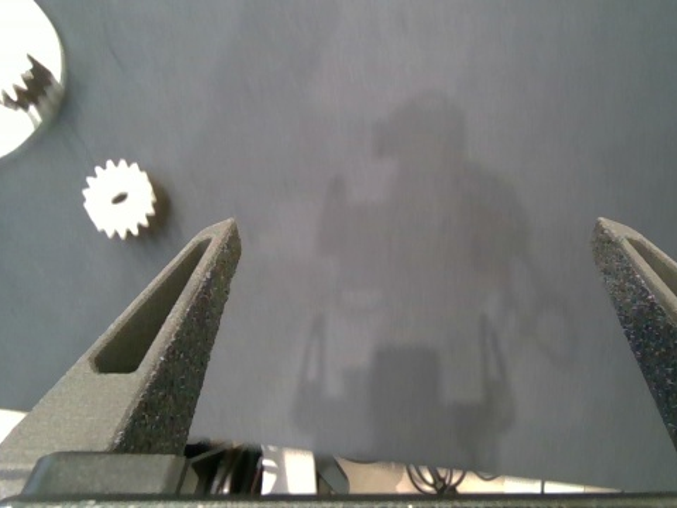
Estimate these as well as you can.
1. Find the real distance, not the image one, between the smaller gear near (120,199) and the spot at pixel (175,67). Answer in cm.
They're about 10.5 cm apart.
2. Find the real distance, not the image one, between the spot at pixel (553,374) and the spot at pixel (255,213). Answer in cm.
They're about 21.0 cm apart.
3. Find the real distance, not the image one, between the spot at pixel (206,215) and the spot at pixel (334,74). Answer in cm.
They're about 12.9 cm apart.
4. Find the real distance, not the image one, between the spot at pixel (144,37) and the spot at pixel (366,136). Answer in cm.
They're about 17.4 cm apart.
